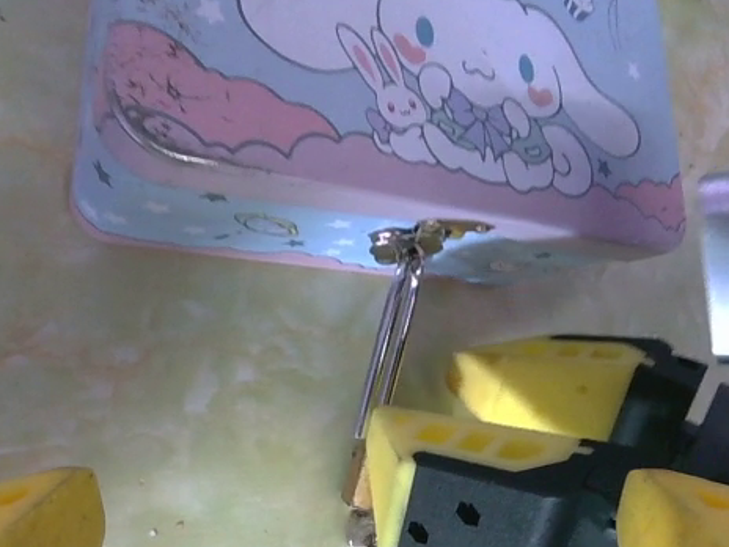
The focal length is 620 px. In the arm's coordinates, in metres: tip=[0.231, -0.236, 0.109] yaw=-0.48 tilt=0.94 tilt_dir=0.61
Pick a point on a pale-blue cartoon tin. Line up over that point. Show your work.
Pale-blue cartoon tin: pixel (368, 65)
Where the gripper would land: (179, 454)
Offset right in the image: about 0.013 m
Offset up in the image: about 0.086 m
Image right, in the arm's axes = (cos(yaw), sin(yaw)) = (cos(-0.48), sin(-0.48)) = (0.887, -0.462)
Image up, in the arm's axes = (-sin(yaw), cos(yaw)) = (0.462, 0.887)
Move = offset right * image right + offset up * image up = 0.013 * (0.887, -0.462) + 0.086 * (0.462, 0.887) = (0.051, 0.070) m
Target = tip + move = (0.231, -0.236) + (0.051, 0.070) = (0.282, -0.166) m
Length of the move = sqrt(0.051^2 + 0.070^2) = 0.087 m
Already lined up (within 0.02 m)? 0.087 >= 0.02, so no
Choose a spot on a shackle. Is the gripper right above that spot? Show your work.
Shackle: pixel (391, 340)
Where the gripper would land: (179, 454)
Offset right in the image: about 0.054 m
Offset up in the image: about 0.034 m
Image right, in the arm's axes = (cos(yaw), sin(yaw)) = (cos(-0.48), sin(-0.48)) = (0.887, -0.462)
Image up, in the arm's axes = (-sin(yaw), cos(yaw)) = (0.462, 0.887)
Move = offset right * image right + offset up * image up = 0.054 * (0.887, -0.462) + 0.034 * (0.462, 0.887) = (0.064, 0.005) m
Target = tip + move = (0.231, -0.236) + (0.064, 0.005) = (0.295, -0.231) m
Length of the move = sqrt(0.064^2 + 0.005^2) = 0.064 m
Lined up (within 0.02 m)? 0.064 >= 0.02, so no
